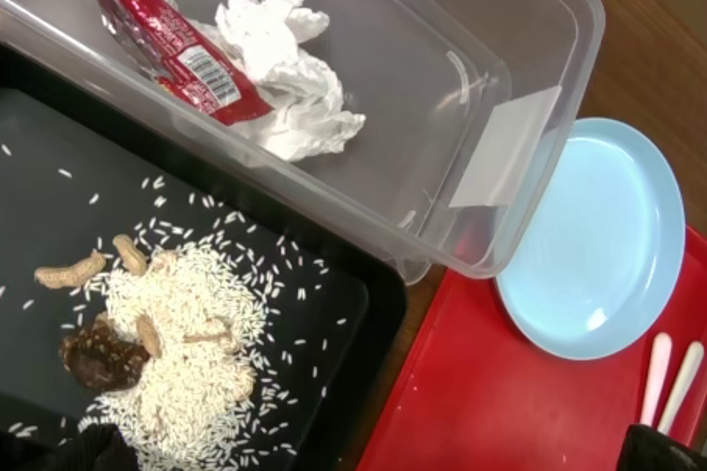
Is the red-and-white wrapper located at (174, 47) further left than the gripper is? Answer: Yes.
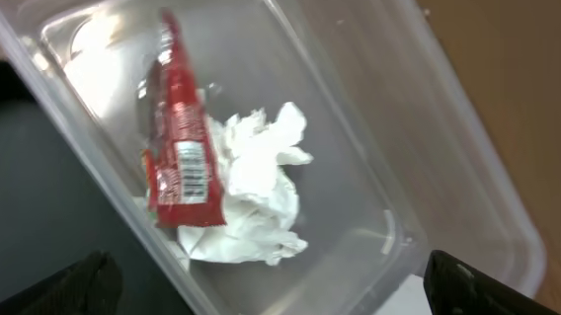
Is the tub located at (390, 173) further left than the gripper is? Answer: No.
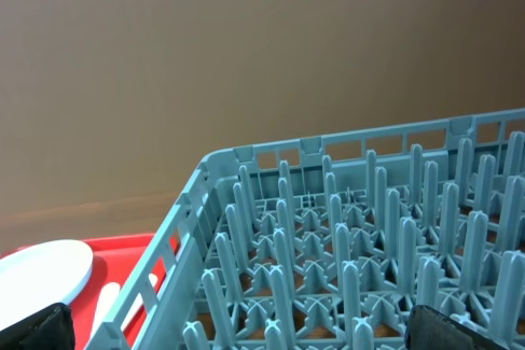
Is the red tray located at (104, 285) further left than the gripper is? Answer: Yes.
